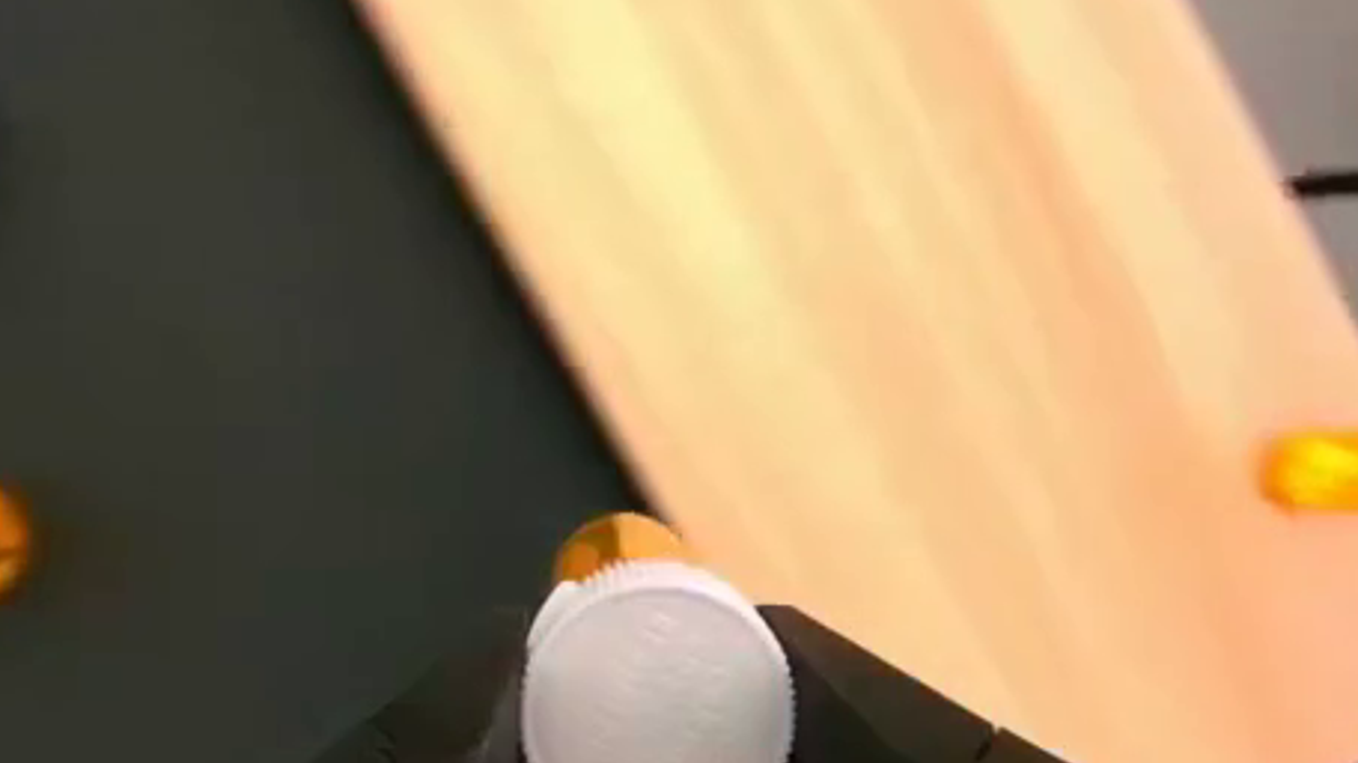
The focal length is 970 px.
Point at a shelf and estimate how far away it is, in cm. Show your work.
Position in the image: (930, 326)
Edge pixels: (639, 476), (1250, 116)
Size in the image = √((1250 − 639)² + (476 − 116)²) = 709 px
True size ≈ 19.5 cm
Distance = focal length × true size ÷ size in the image = 970 × 19.5 ÷ 709 = 26.7 cm
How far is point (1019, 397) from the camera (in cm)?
25.8
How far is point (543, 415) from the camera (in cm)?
29.3
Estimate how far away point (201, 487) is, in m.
0.286
